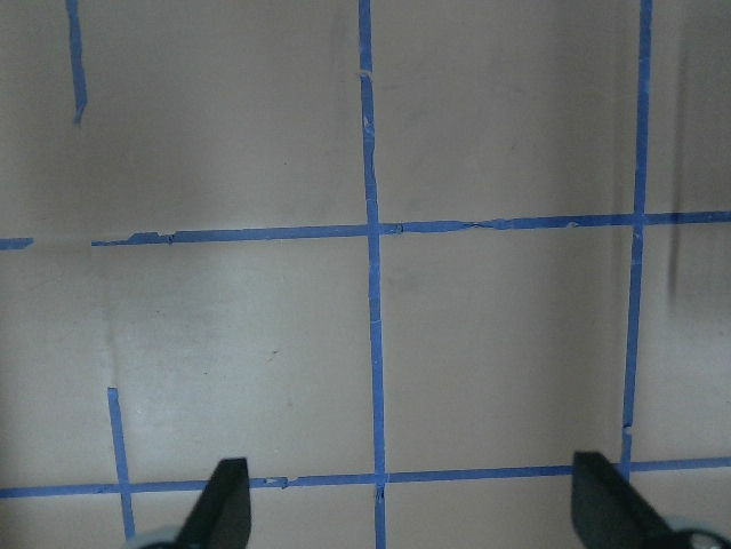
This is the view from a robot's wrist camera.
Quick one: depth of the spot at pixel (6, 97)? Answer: 17.7 inches
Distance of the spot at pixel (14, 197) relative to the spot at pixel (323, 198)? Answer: 10.7 inches
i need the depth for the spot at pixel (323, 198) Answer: 18.5 inches
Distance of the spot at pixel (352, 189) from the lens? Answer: 18.4 inches
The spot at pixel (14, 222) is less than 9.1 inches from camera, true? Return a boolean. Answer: false
